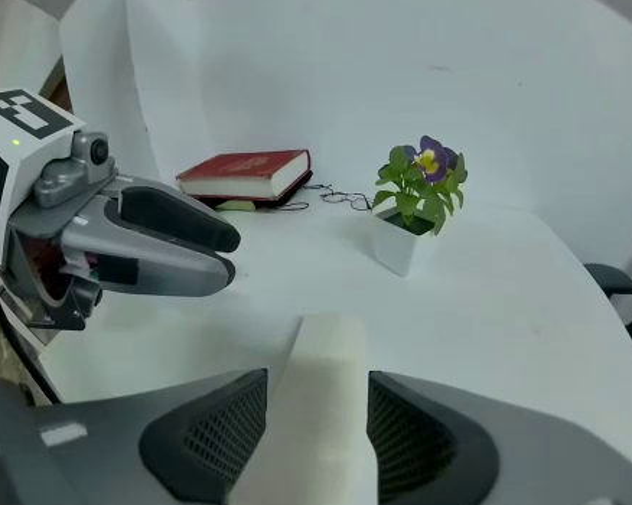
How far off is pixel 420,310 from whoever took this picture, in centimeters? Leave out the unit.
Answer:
21.1
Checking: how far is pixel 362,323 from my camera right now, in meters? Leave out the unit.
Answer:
0.206
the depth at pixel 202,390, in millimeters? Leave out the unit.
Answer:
66
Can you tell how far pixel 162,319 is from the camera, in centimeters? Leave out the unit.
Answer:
22.1
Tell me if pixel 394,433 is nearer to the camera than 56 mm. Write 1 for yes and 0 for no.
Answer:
0
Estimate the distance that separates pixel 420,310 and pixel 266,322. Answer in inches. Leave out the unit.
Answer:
6.4
